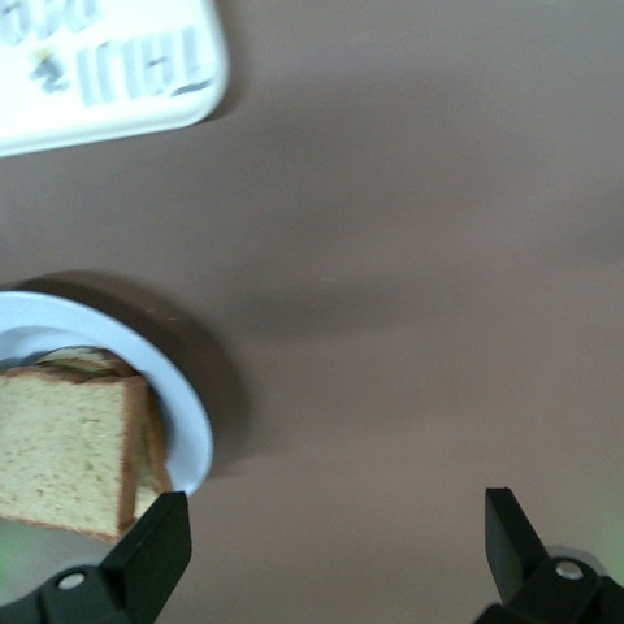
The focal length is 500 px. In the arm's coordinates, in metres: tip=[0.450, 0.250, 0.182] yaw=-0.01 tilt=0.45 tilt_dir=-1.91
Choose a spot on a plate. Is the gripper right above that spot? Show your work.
Plate: pixel (0, 328)
Going straight down, the gripper lands at: (396, 261)
Offset right in the image ≈ -0.274 m
Offset up in the image ≈ -0.052 m
Image right, in the arm's axes = (cos(yaw), sin(yaw)) = (cos(-0.01), sin(-0.01)) = (1.000, -0.010)
Image up, in the arm's axes = (-sin(yaw), cos(yaw)) = (0.010, 1.000)
Move = offset right × image right + offset up × image up = -0.274 × (1.000, -0.010) + (-0.052) × (0.010, 1.000) = (-0.275, -0.049) m
Goal = tip + move = (0.450, 0.250) + (-0.275, -0.049) = (0.175, 0.201) m
Length of the move = √((-0.275)² + (-0.049)²) = 0.279 m
Lined up (within 0.02 m)? 0.279 ≥ 0.02, so no
